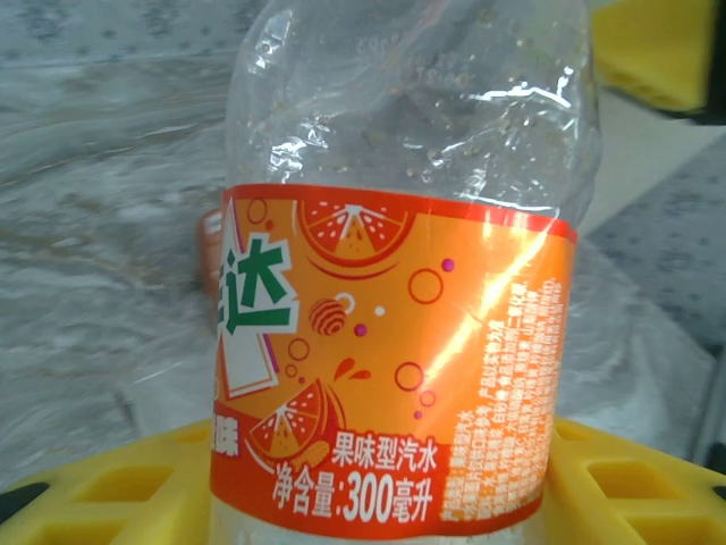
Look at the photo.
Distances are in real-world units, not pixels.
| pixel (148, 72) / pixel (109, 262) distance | 26.0cm. |
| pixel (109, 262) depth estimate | 34.1cm. |
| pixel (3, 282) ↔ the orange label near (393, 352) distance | 35.5cm. |
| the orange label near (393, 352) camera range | 5.5cm. |
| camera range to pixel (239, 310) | 6.1cm. |
